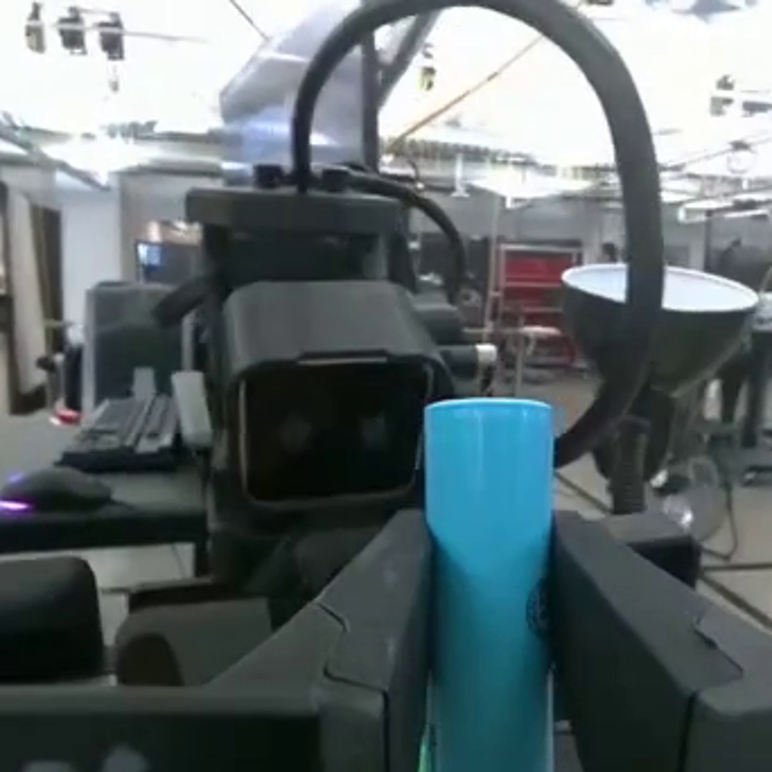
Question: What is the distance between the camera and the blue marker?
(A) 0.09m
(B) 0.06m
(C) 0.04m
Answer: A

Question: Give the vertical distance between the gripper's pointing direction and the blue marker in the hand-mounted camera view. A rough figure will do.
Answer: 0.02m up

